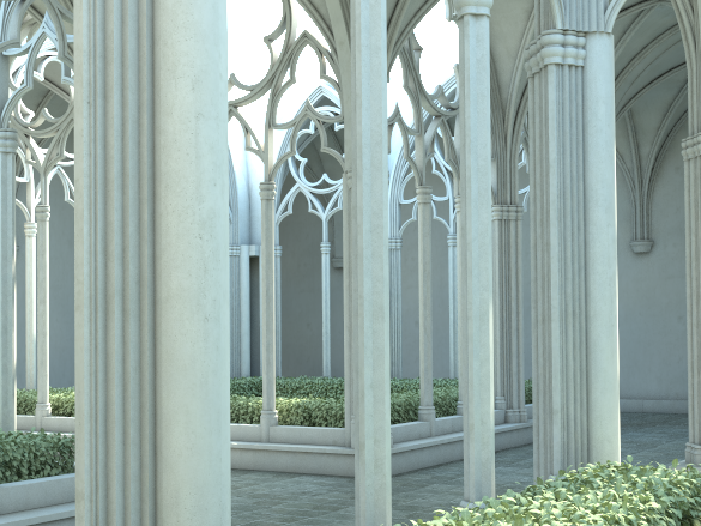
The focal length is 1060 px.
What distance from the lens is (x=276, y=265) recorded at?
25.6 meters

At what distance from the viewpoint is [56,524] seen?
9.11 metres

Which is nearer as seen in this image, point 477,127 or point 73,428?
point 477,127

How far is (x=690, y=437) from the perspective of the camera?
11915 millimetres

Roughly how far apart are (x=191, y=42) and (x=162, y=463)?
5.03 feet

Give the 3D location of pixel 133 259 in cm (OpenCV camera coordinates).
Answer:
(-78, -1, 388)

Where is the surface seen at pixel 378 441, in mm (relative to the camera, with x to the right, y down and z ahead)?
(141, 915, 5405)

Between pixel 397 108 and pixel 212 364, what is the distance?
11869mm

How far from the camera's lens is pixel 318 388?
2350cm

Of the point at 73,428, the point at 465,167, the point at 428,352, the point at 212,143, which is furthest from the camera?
the point at 73,428

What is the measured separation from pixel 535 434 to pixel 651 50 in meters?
14.3

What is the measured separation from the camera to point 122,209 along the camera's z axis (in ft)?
12.8

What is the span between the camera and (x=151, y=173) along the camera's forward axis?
3932 mm

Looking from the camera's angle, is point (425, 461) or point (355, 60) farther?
point (425, 461)

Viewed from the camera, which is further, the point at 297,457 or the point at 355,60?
the point at 297,457

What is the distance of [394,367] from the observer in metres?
23.7

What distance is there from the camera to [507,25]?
57.4 ft

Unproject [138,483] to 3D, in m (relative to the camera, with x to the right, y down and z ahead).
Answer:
(-0.77, 0.80, 3.84)

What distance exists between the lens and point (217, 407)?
12.8 feet

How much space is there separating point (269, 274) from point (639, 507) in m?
10.0

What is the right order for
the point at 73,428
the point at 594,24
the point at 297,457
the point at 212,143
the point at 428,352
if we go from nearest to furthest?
the point at 212,143 → the point at 594,24 → the point at 297,457 → the point at 428,352 → the point at 73,428

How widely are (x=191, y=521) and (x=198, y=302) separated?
0.79 metres

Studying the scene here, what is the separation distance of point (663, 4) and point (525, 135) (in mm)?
3301
